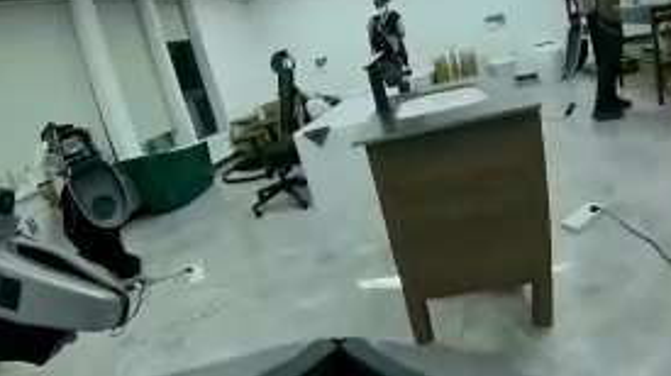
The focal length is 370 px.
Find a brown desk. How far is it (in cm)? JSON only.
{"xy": [462, 196], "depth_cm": 96.4}
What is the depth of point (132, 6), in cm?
414.1
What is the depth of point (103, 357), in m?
1.46
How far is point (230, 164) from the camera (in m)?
4.90
